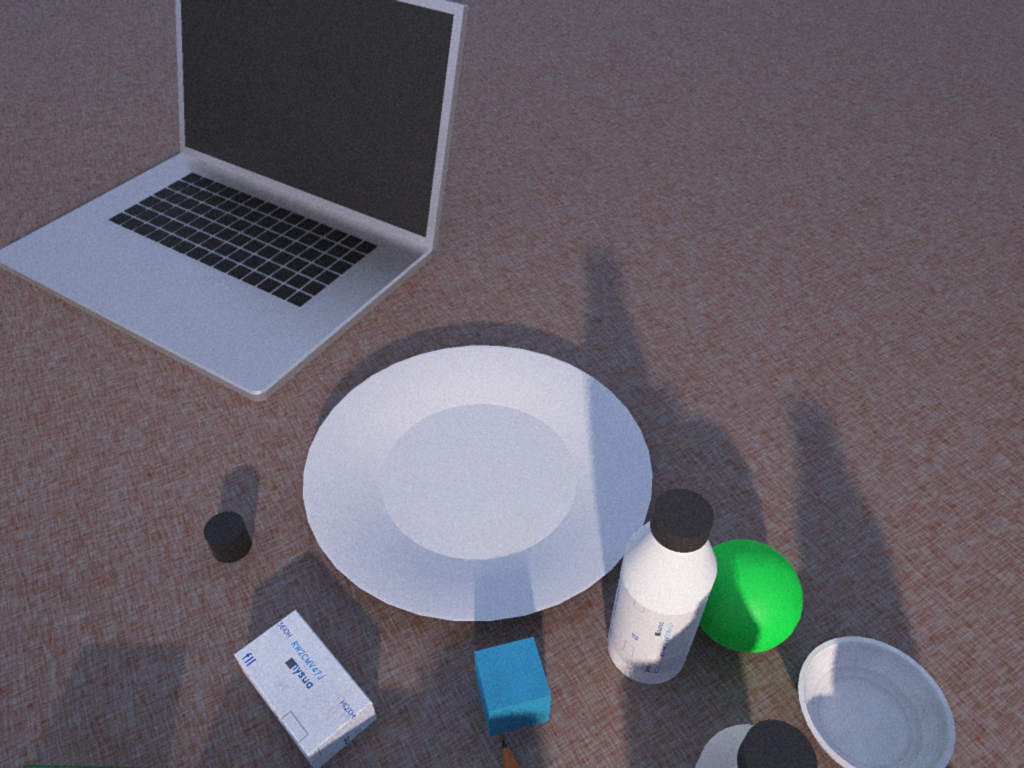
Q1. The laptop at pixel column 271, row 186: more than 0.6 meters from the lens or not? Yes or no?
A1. Yes

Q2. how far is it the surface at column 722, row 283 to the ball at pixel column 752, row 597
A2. My estimate is 0.381 meters.

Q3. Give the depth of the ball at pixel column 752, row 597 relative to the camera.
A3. The depth is 0.441 meters.

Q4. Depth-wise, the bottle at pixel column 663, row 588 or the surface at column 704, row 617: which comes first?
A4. The bottle at pixel column 663, row 588 is the nearer one.

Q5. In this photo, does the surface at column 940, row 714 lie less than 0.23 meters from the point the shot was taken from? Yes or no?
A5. No

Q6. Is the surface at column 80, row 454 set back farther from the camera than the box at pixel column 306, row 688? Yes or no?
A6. Yes

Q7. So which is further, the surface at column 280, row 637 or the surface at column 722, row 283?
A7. The surface at column 722, row 283, by depth.

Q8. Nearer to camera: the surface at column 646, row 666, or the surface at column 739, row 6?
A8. Going with the surface at column 646, row 666.

